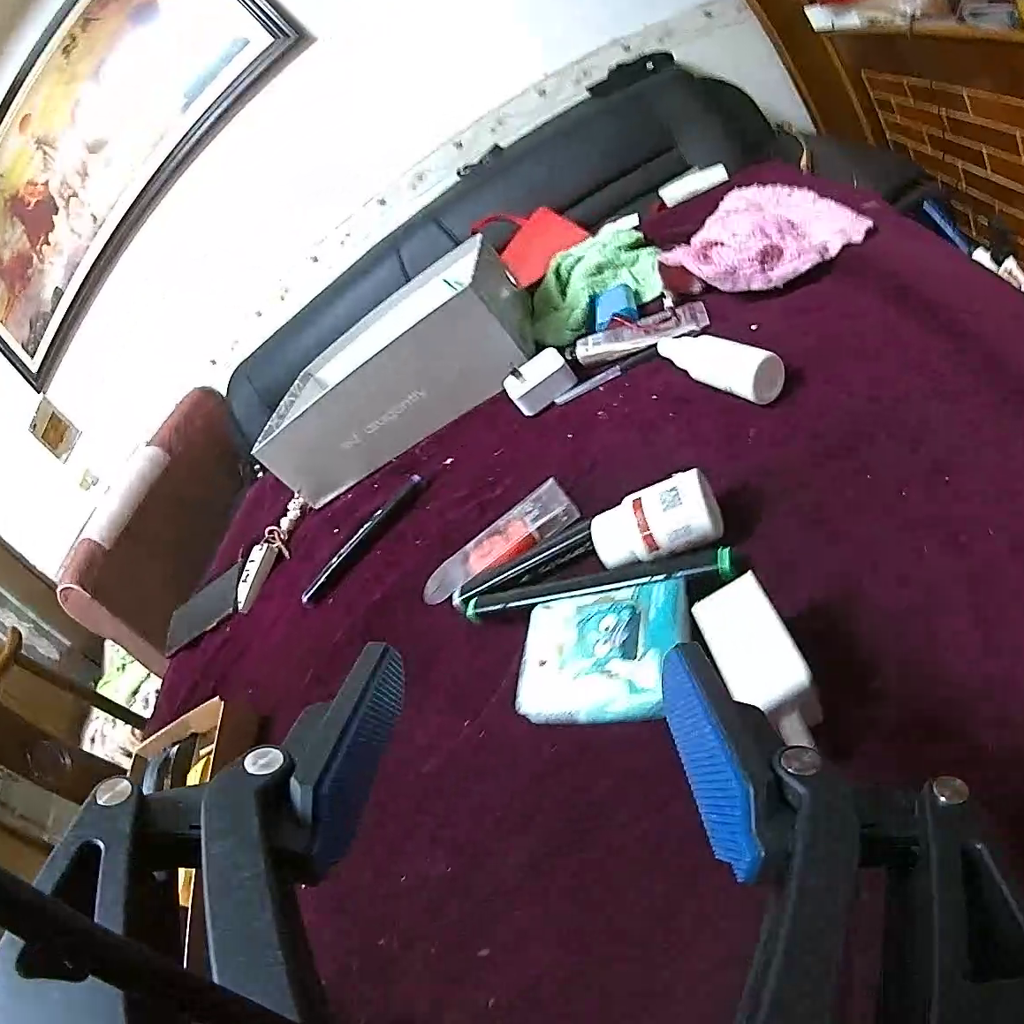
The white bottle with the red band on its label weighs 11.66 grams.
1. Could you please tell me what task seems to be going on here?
A gripper seems to be getting ready to pick up or tidy small items on a dark red cloth surface.
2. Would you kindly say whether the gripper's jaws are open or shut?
They are open.
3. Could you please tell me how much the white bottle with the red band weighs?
It weighs 11.66 grams.
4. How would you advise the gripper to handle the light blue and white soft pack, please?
Grip it gently by its sides, without squashing it.
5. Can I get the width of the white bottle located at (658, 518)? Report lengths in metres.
0.031m
